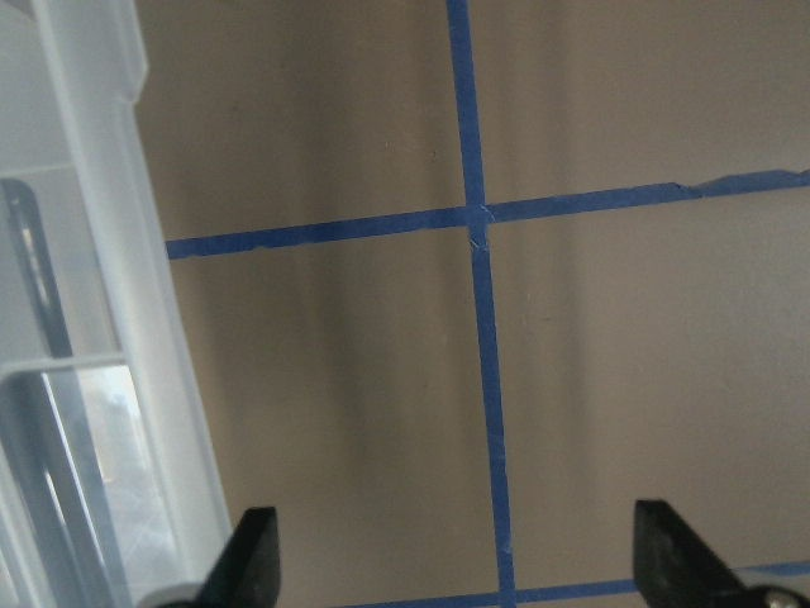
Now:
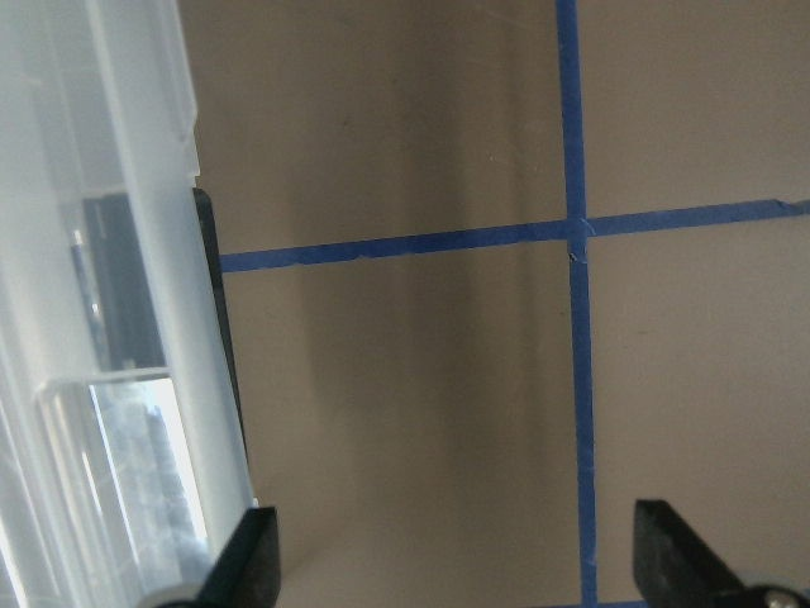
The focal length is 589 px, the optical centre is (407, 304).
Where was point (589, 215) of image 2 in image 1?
[488, 202]
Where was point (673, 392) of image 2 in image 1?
[581, 378]
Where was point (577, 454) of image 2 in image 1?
[488, 442]
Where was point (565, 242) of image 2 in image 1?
[465, 229]
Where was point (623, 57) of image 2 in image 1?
[515, 40]
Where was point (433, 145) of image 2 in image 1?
[327, 131]
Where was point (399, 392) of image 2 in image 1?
[306, 384]
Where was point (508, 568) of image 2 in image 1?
[424, 558]
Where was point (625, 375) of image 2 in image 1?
[532, 362]
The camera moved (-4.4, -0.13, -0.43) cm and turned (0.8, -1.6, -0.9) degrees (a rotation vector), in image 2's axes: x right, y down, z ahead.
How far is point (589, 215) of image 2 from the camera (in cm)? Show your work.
Match in image 1: (488, 202)
Lens distortion: small
Without the rotation = (488, 202) rotated by (-0.8, 1.6, 0.9) degrees = (506, 211)
Shift in x = 506 - 589 = -83 px
Pixels from centre = 506 - 407 = 99 px
Depth = (focal length * move right - pixels from centre * move ahead) / shift = (589 * (-4.4) - 99 * (-0.43)) / (-83) = (-2591.6 - (-42.57)) / (-83) = -2549.03 / (-83) = 30.7 cm
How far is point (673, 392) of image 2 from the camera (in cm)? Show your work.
Match in image 1: (581, 378)
Lens distortion: small
Without the rotation = (581, 378) rotated by (-0.8, 1.6, 0.9) degrees = (598, 390)
Shift in x = 598 - 673 = -75 px
Pixels from centre = 598 - 407 = 191 px
Depth = (focal length * move right - pixels from centre * move ahead) / shift = (589 * (-4.4) - 191 * (-0.43)) / (-75) = (-2591.6 - (-82.13)) / (-75) = -2509.47 / (-75) = 33.5 cm
